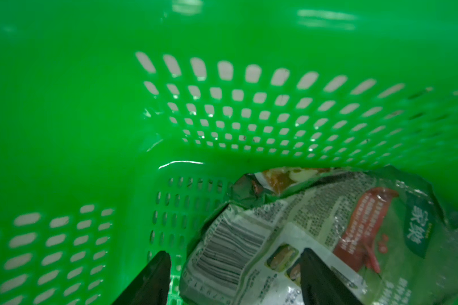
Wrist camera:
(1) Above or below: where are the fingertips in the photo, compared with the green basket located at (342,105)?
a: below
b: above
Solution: a
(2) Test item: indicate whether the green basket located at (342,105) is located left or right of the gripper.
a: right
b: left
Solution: a
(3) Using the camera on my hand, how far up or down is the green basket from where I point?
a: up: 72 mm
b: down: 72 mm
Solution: a
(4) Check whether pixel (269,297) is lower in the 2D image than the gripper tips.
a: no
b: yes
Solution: b
